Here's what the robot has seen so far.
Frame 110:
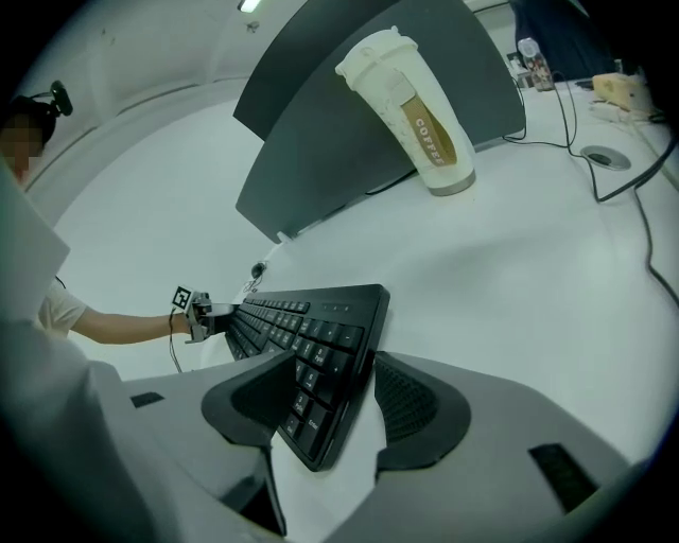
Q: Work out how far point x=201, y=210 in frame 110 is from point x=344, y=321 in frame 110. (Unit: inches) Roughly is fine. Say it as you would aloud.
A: fifty-four inches
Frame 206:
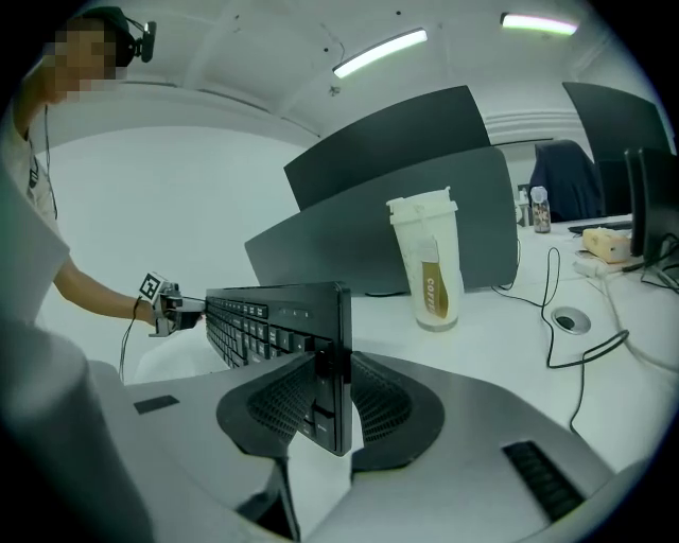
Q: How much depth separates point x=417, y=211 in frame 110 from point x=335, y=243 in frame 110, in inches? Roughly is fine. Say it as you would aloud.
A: four inches
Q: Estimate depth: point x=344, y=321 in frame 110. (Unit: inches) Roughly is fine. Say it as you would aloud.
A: five inches
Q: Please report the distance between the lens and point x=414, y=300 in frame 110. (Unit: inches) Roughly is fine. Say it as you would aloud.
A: five inches
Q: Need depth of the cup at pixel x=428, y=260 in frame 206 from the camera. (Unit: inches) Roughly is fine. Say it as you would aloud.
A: seven inches
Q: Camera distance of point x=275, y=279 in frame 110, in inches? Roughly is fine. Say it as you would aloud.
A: sixteen inches
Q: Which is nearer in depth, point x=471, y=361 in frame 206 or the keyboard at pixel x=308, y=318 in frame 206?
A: the keyboard at pixel x=308, y=318 in frame 206
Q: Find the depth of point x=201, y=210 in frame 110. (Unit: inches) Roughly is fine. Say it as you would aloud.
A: thirty-six inches
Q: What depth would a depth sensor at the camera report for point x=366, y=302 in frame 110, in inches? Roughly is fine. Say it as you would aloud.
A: five inches
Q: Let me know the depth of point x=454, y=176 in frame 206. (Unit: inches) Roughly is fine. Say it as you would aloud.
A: eight inches
